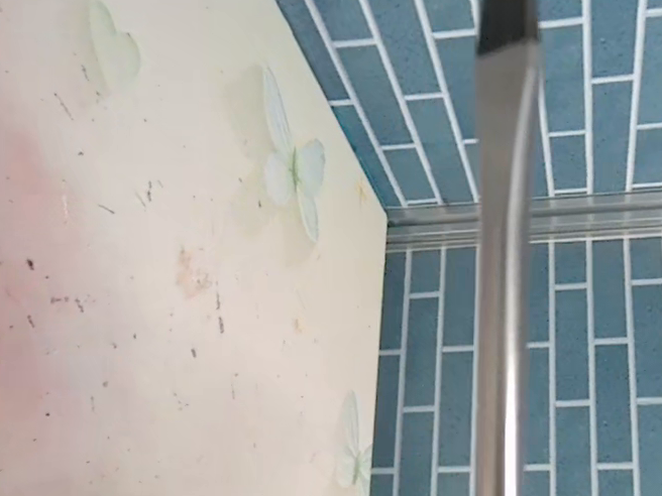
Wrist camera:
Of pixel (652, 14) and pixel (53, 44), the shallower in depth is pixel (53, 44).
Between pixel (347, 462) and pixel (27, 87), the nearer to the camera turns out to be pixel (27, 87).
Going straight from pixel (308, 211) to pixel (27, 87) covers 0.256m.
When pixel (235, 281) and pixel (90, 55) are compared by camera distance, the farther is pixel (235, 281).
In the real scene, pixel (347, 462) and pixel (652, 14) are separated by 0.410m, point to point.
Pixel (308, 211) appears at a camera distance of 0.546m.
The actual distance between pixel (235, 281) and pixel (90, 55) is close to 0.136m.
